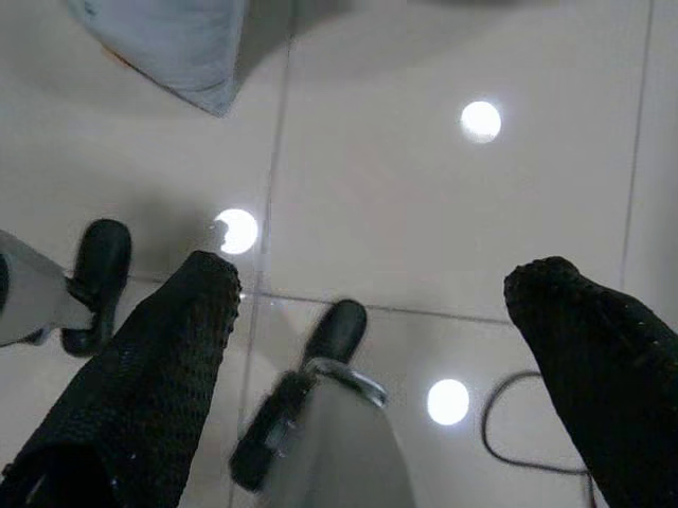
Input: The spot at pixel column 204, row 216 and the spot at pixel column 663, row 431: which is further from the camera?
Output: the spot at pixel column 204, row 216
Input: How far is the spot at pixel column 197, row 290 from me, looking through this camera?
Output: around 3.2 in
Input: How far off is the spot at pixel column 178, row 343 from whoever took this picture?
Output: around 2.7 in
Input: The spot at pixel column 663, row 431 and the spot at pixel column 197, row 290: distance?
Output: around 3.1 in
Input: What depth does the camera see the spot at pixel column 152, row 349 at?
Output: around 2.6 in
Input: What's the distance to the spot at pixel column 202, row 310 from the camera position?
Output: around 3.1 in
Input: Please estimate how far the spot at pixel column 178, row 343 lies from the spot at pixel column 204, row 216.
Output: around 22.6 in
